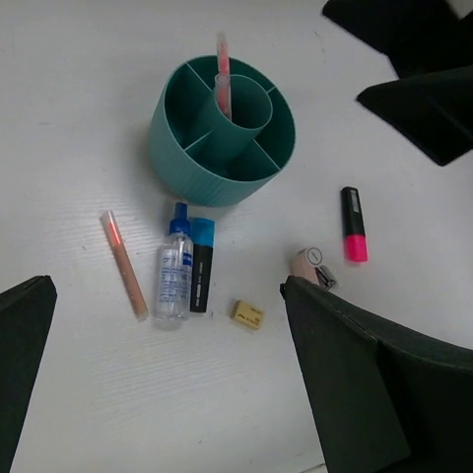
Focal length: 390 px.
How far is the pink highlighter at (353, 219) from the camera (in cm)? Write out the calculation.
Real size ≈ 10.6 cm
Edge pixels: (351, 187), (356, 264)
Size in the image = √((356 − 351)² + (264 − 187)²) = 77 px
Depth = focal length × real size ÷ size in the image = 390 × 10.6 ÷ 77 = 53.7 cm
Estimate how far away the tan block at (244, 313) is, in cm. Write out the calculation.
Real size ≈ 3.5 cm
Edge pixels: (233, 308), (261, 322)
Size in the image = √((261 − 233)² + (322 − 308)²) = 31 px
Depth = focal length × real size ÷ size in the image = 390 × 3.5 ÷ 31 = 44.0 cm
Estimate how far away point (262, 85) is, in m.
0.420
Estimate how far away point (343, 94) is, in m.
0.591
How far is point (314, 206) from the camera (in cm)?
50.9
